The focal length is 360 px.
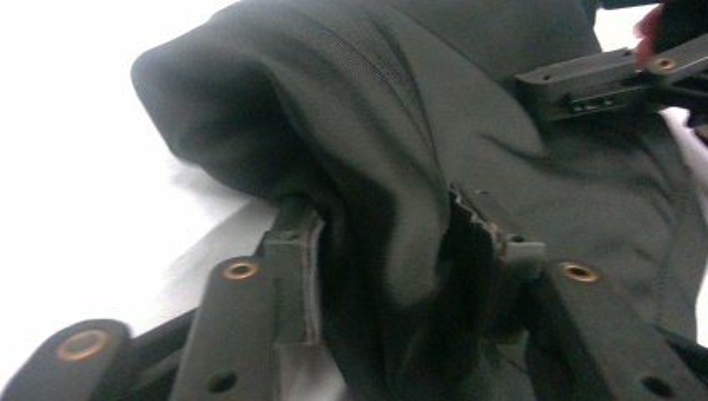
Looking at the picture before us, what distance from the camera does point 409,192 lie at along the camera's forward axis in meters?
0.082

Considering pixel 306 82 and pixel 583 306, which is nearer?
pixel 583 306

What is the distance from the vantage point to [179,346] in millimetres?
62

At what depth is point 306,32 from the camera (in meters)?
0.080

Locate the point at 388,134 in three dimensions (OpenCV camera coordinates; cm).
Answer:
(0.8, -1.5, 8.2)

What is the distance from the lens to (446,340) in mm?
83

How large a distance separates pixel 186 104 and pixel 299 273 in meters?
0.051

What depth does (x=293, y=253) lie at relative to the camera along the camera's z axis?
0.070 meters

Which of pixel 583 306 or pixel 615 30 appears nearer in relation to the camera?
pixel 583 306

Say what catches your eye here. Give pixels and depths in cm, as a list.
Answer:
- dark cloth [376,126]: 8.2 cm

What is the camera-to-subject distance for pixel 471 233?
8.1 cm

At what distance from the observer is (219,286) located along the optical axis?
2.42 inches

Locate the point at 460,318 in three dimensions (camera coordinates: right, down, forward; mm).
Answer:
(24, 27, 83)

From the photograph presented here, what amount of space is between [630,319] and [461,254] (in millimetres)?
34

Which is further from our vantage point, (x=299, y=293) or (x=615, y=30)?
(x=615, y=30)

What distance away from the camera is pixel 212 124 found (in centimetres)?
8.8

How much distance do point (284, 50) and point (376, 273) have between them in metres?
0.053

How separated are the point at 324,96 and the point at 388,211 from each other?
0.029 m
